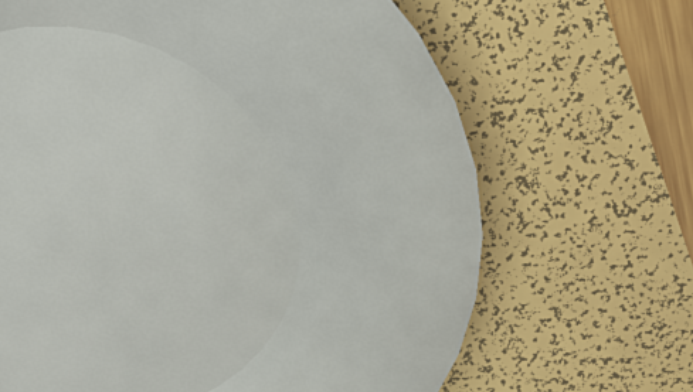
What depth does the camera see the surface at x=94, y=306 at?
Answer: Close to 20.7 cm.
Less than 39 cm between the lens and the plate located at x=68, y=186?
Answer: Yes.
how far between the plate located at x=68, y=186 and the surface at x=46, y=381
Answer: Looks like 6.0 cm.
